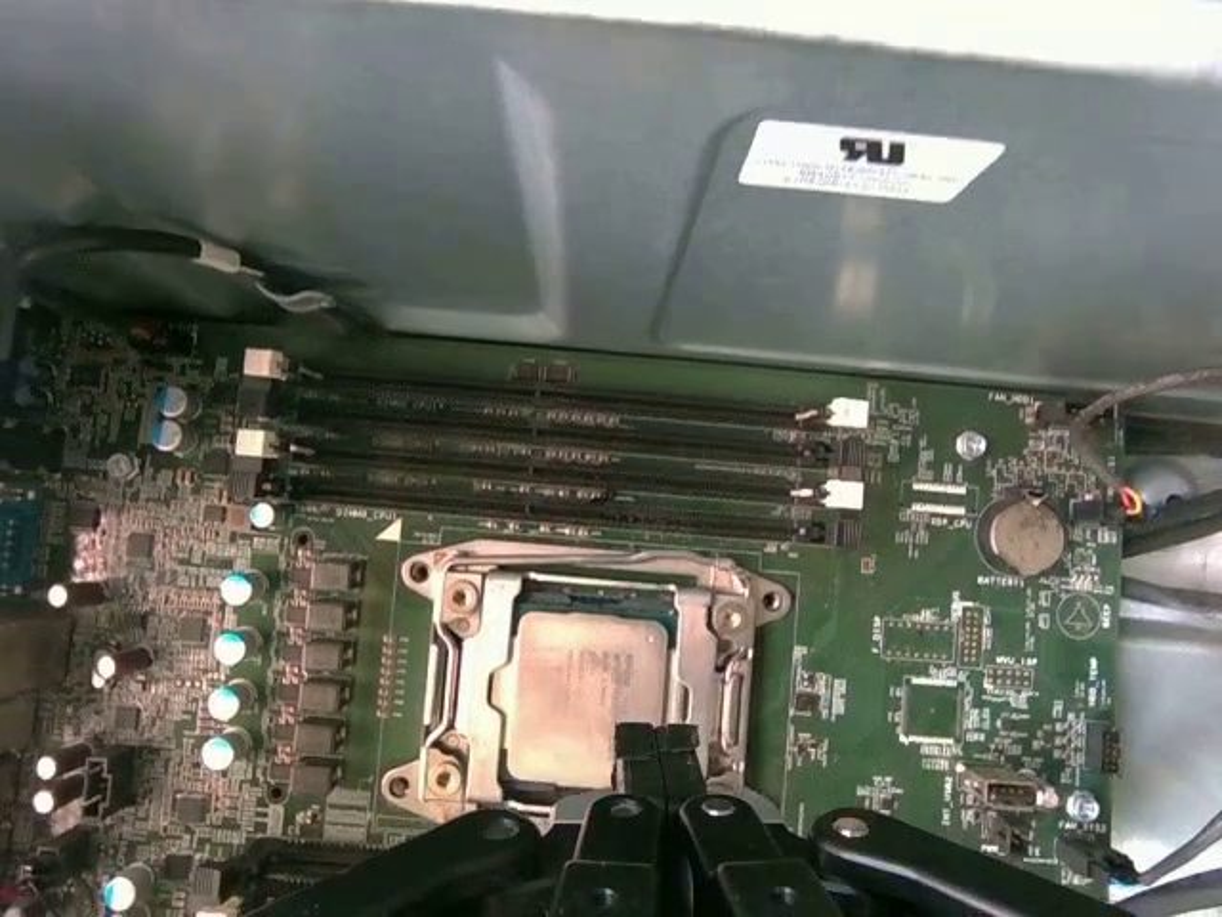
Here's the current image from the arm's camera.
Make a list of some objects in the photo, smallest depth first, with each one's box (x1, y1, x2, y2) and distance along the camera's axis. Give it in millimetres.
1. cylindrical capacitor: [32, 772, 86, 816]; 184 mm
2. cylindrical capacitor: [94, 646, 153, 682]; 185 mm
3. cylindrical capacitor: [34, 743, 92, 781]; 186 mm
4. cylindrical capacitor: [200, 726, 252, 772]; 187 mm
5. cylindrical capacitor: [206, 678, 258, 722]; 189 mm
6. cylindrical capacitor: [212, 627, 262, 667]; 189 mm
7. cylindrical capacitor: [220, 569, 269, 608]; 191 mm
8. black cable: [1069, 367, 1222, 489]; 191 mm
9. cylindrical capacitor: [46, 581, 109, 609]; 192 mm
10. cylindrical capacitor: [248, 501, 277, 531]; 193 mm
11. green motherboard: [19, 315, 1121, 915]; 193 mm
12. cylindrical capacitor: [151, 418, 199, 457]; 193 mm
13. cylindrical capacitor: [155, 384, 200, 420]; 194 mm
14. cylindrical capacitor: [105, 453, 139, 483]; 199 mm
15. black RAM slot: [298, 374, 810, 426]; 203 mm
16. black cable: [1123, 491, 1222, 558]; 216 mm
17. black cable: [1121, 577, 1222, 619]; 220 mm

